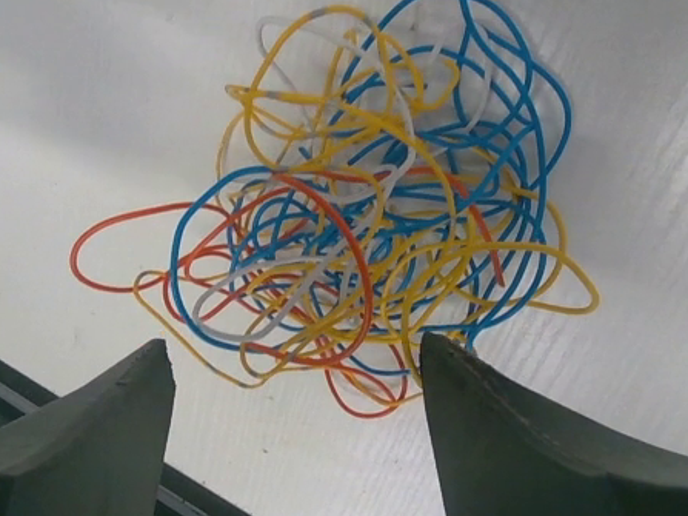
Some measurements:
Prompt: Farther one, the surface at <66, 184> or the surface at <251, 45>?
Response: The surface at <66, 184>

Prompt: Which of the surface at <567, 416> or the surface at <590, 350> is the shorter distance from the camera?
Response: The surface at <567, 416>

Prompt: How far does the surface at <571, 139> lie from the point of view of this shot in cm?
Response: 19.2 centimetres

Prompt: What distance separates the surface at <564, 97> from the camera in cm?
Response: 18.8 centimetres

